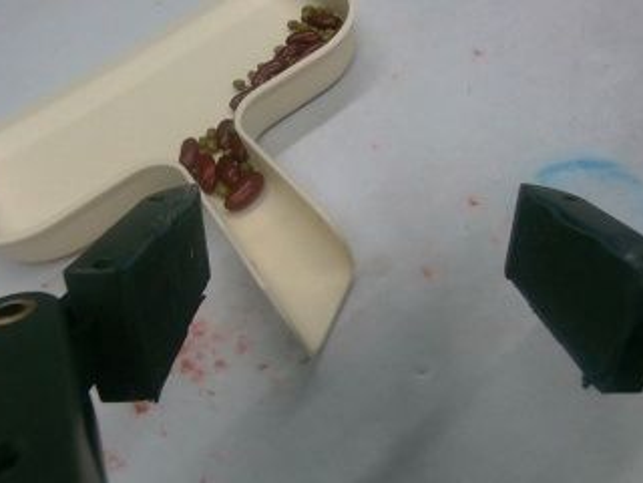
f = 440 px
farther item, the surface at [378, 256] vs the surface at [145, 41] ... surface at [145, 41]
depth to the surface at [236, 69] (inches) ... 8
farther object (the surface at [155, 284] | the surface at [517, 121]) ... surface at [517, 121]
the surface at [145, 141] camera depth (inches) ... 7
